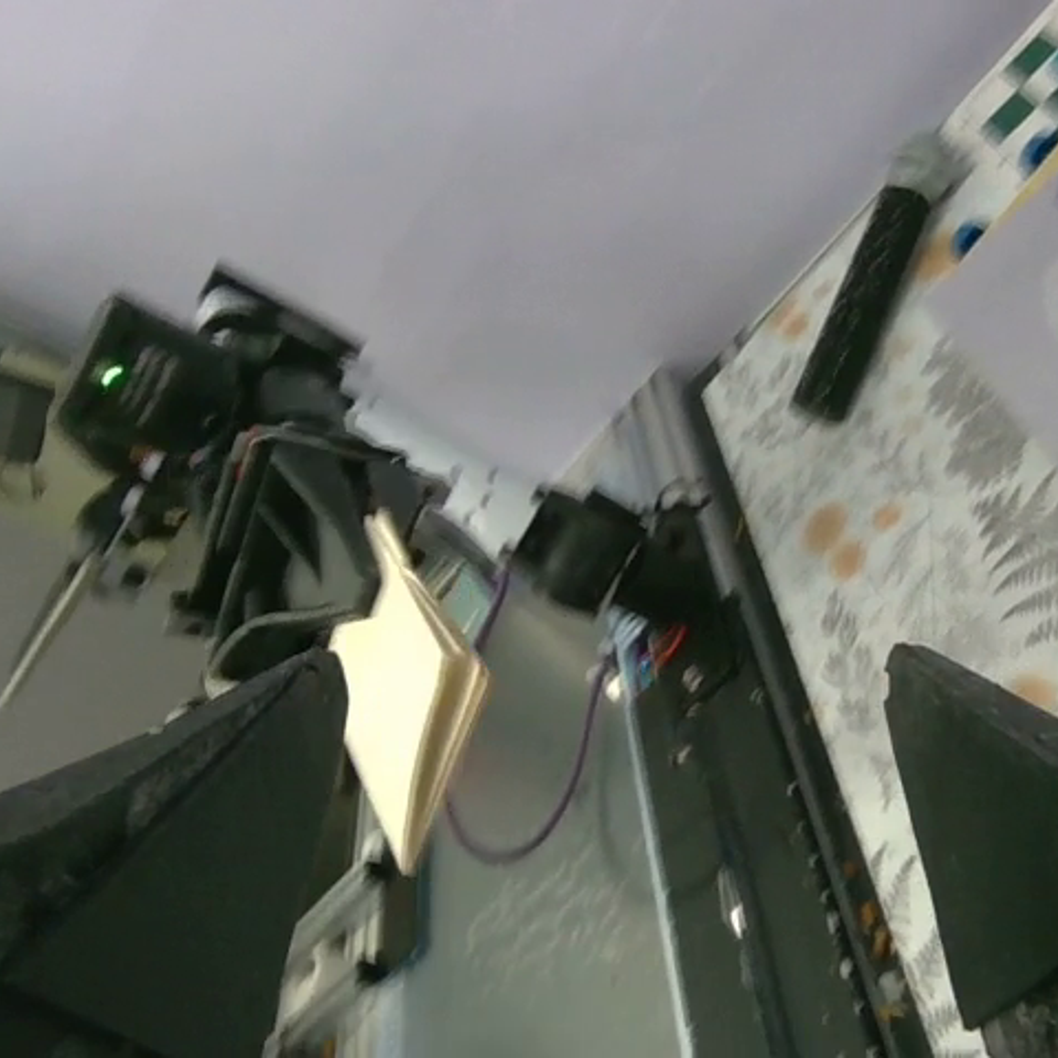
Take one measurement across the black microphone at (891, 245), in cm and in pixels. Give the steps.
True size ≈ 23.5 cm
Endpoints: (812, 415), (941, 139)
Size in pixels = √((941 - 812)² + (415 - 139)²) = 305 px
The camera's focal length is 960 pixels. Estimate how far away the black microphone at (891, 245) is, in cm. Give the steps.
Distance = focal length × true size / size in pixels = 960 × 23.5 / 305 = 74.0 cm
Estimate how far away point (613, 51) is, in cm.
77.4
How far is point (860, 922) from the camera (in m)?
0.510
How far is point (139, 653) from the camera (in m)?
2.411
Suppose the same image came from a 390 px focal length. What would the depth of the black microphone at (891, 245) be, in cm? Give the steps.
Distance = focal length × true size / size in pixels = 390 × 23.5 / 305 = 30.0 cm
